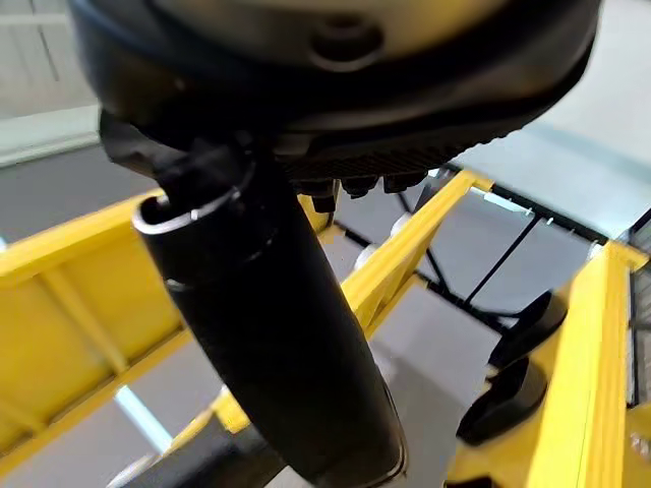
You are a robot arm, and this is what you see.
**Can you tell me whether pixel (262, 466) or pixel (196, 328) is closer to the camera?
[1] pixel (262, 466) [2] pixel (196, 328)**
[2] pixel (196, 328)

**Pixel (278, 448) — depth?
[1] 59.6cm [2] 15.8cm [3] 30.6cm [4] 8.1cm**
[4] 8.1cm

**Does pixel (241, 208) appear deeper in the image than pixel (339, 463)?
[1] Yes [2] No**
[2] No

